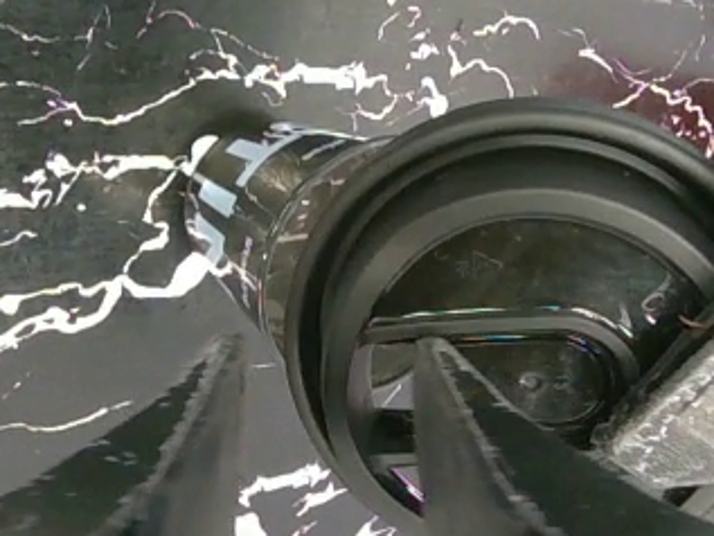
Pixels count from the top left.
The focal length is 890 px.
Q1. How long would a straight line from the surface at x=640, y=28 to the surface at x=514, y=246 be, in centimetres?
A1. approx. 34.7 cm

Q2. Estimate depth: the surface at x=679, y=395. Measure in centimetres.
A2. approx. 13.2 cm

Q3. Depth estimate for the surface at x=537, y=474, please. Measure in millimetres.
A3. approx. 87 mm

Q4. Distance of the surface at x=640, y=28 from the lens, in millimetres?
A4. approx. 453 mm

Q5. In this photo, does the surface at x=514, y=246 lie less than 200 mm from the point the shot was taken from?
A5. yes

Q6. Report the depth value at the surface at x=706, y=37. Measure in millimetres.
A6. approx. 484 mm

